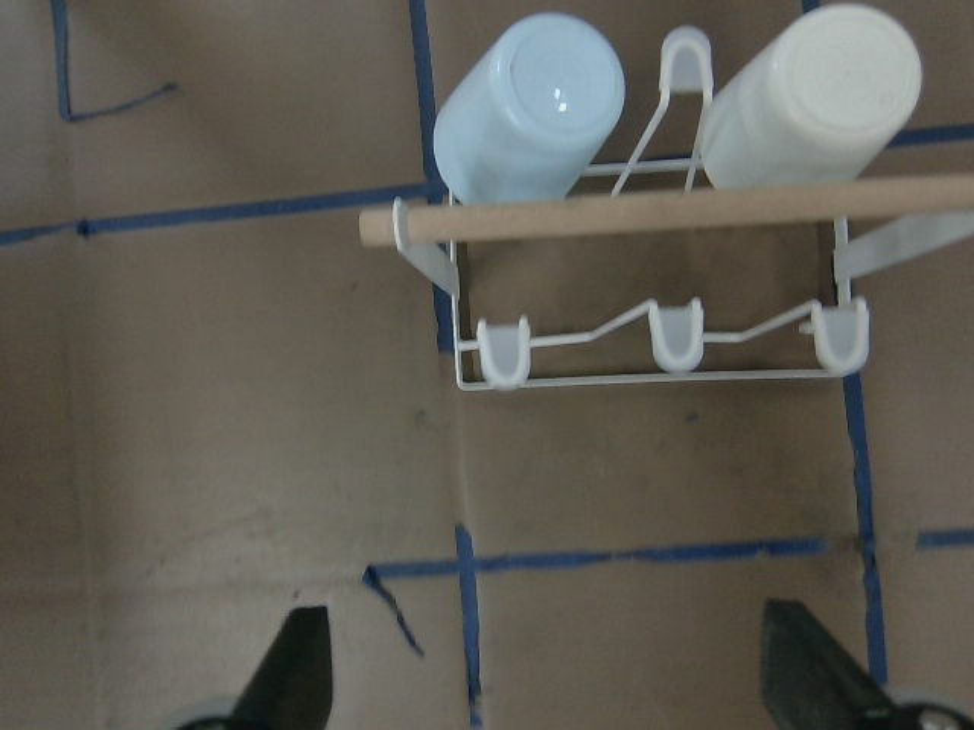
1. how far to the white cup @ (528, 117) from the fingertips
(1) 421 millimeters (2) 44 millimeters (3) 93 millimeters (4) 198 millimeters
4
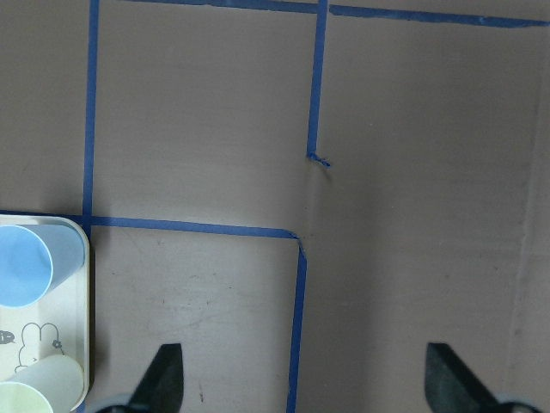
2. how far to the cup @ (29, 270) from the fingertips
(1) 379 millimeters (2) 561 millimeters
1
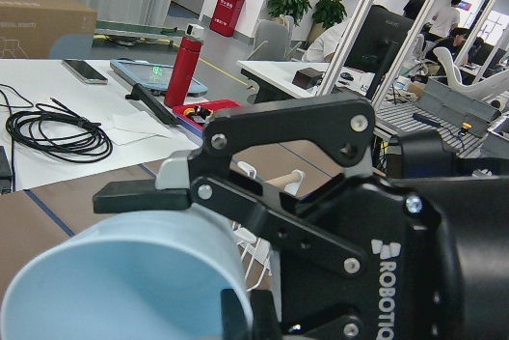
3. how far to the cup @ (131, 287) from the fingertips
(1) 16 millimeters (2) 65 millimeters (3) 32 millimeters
2
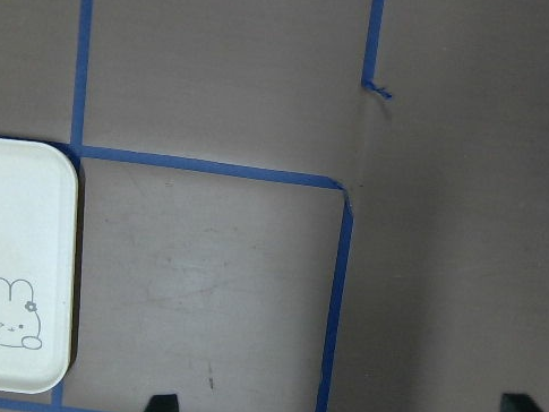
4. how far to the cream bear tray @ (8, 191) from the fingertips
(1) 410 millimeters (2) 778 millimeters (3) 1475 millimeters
1
